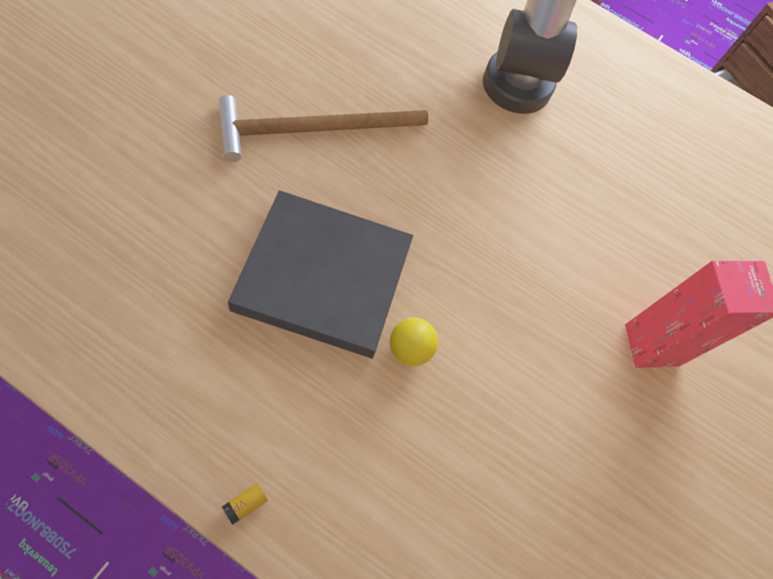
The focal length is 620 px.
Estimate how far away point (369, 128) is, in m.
1.03
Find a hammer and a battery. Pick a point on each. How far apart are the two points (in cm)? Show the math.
Hammer: at (303, 124), depth ~ 99.3 cm
Battery: at (244, 503), depth ~ 74.7 cm
Gap in the image plane ~ 52.4 cm
Depth gap = 99.3 - 74.7 = 24.6 cm
Total distance = sqrt(gap in the image plane**2 + depth gap**2) = sqrt(52.4**2 + 24.6**2) = 57.9 cm
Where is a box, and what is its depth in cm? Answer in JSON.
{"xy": [702, 314], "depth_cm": 77.3}
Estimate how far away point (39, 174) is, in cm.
91.6
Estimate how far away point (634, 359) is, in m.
0.92
